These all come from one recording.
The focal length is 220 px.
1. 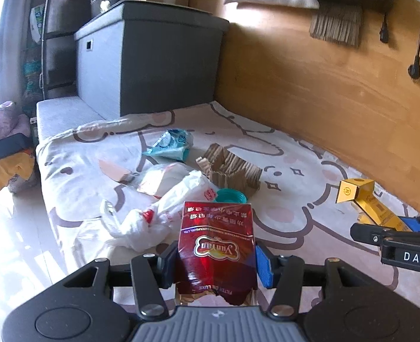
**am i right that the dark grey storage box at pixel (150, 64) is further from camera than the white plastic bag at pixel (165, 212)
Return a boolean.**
true

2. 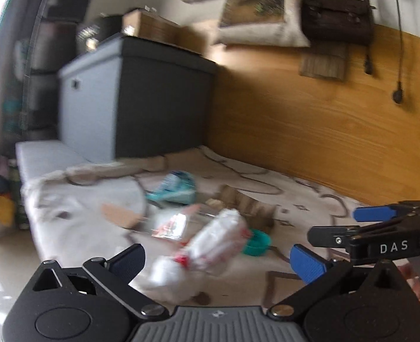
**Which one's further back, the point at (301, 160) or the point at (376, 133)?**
the point at (301, 160)

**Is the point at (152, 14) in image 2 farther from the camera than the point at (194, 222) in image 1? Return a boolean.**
true

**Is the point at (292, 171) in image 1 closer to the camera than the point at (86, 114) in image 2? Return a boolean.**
true

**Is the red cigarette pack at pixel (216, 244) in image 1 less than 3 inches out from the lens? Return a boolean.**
false

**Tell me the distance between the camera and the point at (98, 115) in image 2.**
21.9 inches

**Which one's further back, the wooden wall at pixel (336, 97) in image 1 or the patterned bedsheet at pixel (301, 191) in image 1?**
the wooden wall

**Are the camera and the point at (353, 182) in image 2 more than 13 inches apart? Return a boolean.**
true

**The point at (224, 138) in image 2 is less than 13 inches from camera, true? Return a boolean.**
false

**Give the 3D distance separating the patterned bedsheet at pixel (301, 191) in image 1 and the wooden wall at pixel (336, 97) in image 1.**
11.4 inches

